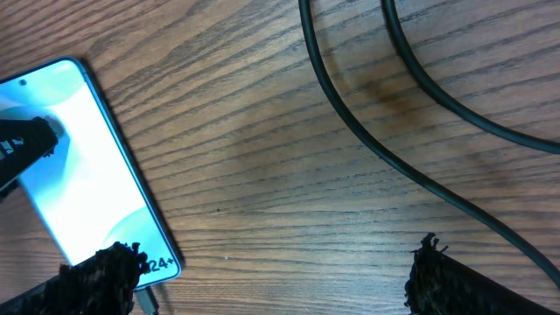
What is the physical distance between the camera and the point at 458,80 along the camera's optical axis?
122 millimetres

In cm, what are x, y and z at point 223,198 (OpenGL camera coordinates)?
(-3.3, -2.6, -17.7)

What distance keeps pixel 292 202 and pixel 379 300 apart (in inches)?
3.21

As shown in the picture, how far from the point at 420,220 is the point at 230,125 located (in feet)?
0.373

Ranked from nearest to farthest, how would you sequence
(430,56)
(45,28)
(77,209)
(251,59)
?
(430,56), (251,59), (45,28), (77,209)

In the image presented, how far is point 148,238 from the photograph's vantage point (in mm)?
194

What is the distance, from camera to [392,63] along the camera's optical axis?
12.7 cm

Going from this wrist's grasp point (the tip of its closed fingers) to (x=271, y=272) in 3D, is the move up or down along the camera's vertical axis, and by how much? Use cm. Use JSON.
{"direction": "down", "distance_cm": 4.2}

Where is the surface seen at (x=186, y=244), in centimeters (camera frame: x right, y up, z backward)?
(-6.4, -6.2, -19.9)

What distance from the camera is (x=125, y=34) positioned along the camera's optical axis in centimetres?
15.7

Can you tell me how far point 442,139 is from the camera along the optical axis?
0.433 feet

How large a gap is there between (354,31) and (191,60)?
85 millimetres

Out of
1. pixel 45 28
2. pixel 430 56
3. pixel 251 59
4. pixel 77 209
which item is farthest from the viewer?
pixel 77 209

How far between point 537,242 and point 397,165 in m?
0.080

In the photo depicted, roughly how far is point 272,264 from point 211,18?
0.149 metres

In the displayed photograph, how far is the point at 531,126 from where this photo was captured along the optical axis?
0.121m

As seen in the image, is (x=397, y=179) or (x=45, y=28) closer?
(x=397, y=179)

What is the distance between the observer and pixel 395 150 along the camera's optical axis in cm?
13.9

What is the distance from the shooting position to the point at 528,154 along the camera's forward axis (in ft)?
0.409

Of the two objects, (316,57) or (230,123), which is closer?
(316,57)

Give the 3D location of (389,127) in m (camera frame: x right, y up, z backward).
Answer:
(0.054, 0.014, -0.136)

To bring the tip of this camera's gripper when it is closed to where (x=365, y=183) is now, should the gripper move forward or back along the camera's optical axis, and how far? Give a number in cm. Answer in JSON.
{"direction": "forward", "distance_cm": 5.4}

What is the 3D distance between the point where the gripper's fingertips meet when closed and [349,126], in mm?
67

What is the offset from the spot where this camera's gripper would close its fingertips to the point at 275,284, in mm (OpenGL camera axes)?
(-1, -52, -96)

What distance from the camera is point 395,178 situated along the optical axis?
0.144 m

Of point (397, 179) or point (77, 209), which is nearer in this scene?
point (397, 179)

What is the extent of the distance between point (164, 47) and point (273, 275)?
0.153 meters
